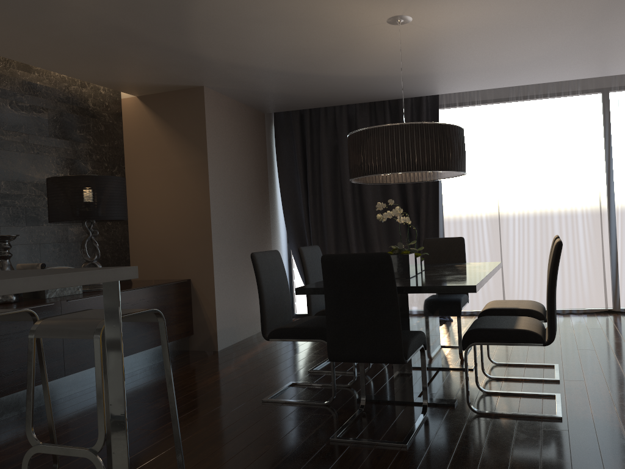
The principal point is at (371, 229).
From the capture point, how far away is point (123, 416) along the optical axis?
1.80 meters

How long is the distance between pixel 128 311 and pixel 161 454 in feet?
3.19

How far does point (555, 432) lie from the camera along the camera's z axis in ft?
8.96

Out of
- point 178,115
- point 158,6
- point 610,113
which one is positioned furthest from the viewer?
point 610,113

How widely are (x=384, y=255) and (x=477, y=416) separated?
1.14m

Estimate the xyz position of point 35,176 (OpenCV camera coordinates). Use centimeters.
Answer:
(-276, -44, 442)

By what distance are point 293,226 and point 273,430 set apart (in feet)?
12.7

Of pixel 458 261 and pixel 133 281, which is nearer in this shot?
pixel 458 261

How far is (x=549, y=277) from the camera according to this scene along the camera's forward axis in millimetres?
2917

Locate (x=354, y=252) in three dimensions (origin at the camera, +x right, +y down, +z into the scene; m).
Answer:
(-0.19, 0.27, 6.25)

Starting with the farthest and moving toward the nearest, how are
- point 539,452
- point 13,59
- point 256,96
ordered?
1. point 256,96
2. point 13,59
3. point 539,452

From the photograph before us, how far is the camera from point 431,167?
10.9 feet

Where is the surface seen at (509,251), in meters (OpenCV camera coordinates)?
(1.59, 0.26, 6.19)

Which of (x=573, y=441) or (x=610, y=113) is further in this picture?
(x=610, y=113)

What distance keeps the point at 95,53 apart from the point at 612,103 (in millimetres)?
5074

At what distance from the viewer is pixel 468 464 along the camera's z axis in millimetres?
2417

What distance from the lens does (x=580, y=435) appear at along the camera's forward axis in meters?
2.68

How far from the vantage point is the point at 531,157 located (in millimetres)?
6079

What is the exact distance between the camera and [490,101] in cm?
620

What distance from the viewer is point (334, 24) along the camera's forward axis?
3700mm

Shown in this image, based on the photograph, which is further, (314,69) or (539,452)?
(314,69)

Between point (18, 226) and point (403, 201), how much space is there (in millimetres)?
3806

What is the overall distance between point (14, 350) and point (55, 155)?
188 centimetres
